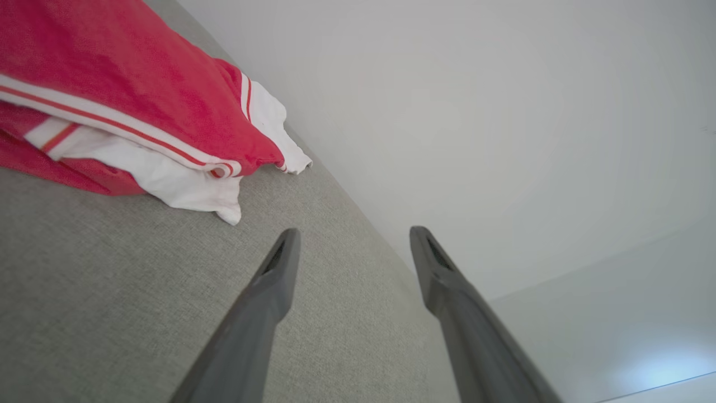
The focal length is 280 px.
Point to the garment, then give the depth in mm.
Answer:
[128, 106], 160 mm

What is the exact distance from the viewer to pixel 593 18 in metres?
0.444

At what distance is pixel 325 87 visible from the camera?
521 millimetres

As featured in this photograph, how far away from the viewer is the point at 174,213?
0.191m

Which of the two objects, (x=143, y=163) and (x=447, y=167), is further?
(x=447, y=167)

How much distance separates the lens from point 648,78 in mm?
484

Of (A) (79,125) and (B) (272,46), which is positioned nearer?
(A) (79,125)

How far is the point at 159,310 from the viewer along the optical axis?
0.156 meters

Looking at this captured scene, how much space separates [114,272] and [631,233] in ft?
3.303

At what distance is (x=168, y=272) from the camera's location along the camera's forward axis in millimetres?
169

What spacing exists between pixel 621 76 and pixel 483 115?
0.871 ft

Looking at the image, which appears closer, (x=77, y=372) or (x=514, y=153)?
(x=77, y=372)

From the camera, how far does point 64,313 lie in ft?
0.409

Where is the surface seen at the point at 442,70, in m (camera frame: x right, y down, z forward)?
(0.156, -0.226, 0.494)

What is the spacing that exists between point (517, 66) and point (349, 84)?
0.306m

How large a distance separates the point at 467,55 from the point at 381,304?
0.439m

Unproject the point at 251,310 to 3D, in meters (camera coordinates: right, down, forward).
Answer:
(-0.028, 0.031, 0.073)

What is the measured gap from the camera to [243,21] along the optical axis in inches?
18.44
